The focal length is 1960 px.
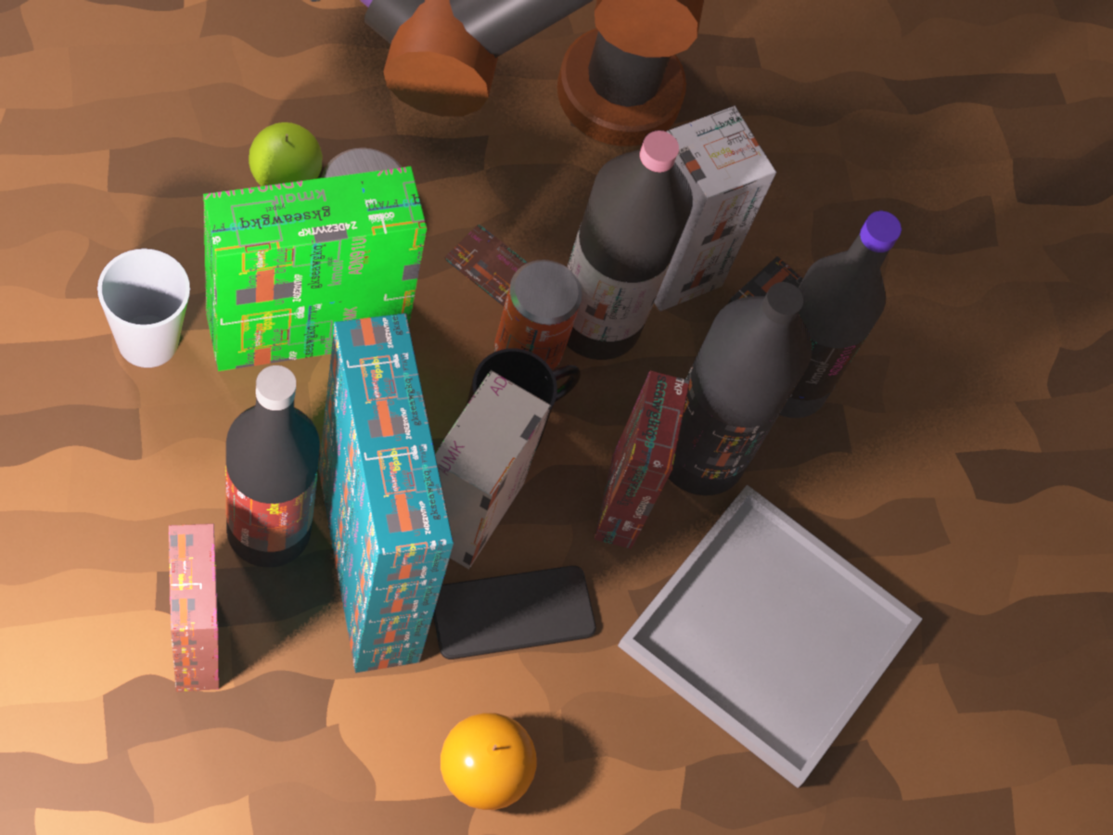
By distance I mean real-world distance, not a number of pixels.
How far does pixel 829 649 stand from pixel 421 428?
501 millimetres

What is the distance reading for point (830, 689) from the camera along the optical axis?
177.6 centimetres

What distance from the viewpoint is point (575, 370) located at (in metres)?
1.794

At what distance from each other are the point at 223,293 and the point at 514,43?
359mm

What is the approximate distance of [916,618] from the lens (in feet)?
5.910

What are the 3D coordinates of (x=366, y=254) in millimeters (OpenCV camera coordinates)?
(-163, -140, 1684)

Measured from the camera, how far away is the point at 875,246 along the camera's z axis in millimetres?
1639

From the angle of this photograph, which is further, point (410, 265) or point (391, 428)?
point (410, 265)

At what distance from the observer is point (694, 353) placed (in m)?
1.904

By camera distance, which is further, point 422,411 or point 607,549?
point 607,549

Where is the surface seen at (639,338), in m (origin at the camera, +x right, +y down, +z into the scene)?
(0.081, -0.077, 1.902)

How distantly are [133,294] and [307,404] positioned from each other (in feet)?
0.617

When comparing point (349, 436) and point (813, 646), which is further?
point (813, 646)

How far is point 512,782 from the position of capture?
163.2 centimetres

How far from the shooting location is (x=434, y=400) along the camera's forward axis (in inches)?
72.46

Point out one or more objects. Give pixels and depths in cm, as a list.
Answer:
- bottle (841, 310): 171.0 cm

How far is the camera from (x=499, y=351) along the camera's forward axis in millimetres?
1770

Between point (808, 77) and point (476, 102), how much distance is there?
0.427 metres
